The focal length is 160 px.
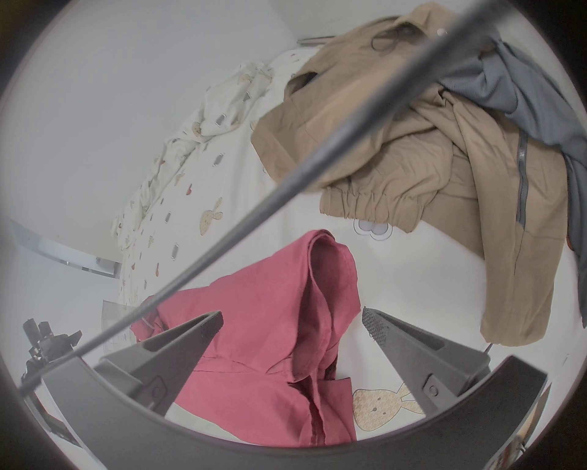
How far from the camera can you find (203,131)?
1.453 feet

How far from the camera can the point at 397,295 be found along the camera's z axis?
0.408 ft

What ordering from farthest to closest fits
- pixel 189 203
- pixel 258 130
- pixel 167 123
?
pixel 167 123
pixel 189 203
pixel 258 130

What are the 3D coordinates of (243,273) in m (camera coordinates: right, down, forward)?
(-0.055, 0.042, 0.172)

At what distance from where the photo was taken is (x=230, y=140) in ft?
1.26

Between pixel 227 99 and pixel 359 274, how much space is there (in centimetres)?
59.2

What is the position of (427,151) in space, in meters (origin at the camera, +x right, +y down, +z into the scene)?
(0.138, -0.087, 0.119)

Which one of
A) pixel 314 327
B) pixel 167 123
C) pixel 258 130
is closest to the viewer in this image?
pixel 314 327

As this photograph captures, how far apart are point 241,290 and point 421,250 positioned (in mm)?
188

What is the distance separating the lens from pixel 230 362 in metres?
0.14

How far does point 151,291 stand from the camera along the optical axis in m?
0.39

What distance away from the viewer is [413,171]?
122 millimetres

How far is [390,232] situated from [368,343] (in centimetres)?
11.0

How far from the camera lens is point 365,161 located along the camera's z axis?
0.14 metres

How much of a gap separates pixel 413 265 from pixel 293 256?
114 mm

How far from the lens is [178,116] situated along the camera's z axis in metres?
0.69

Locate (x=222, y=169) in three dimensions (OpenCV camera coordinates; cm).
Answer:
(-17.0, -16.2, 34.8)

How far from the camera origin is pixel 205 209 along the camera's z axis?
1.076 ft

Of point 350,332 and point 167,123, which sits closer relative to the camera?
point 350,332

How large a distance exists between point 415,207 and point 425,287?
0.07 metres

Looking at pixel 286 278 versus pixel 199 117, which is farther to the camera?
pixel 199 117

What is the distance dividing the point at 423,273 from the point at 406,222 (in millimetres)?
50

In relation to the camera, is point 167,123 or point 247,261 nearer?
point 247,261
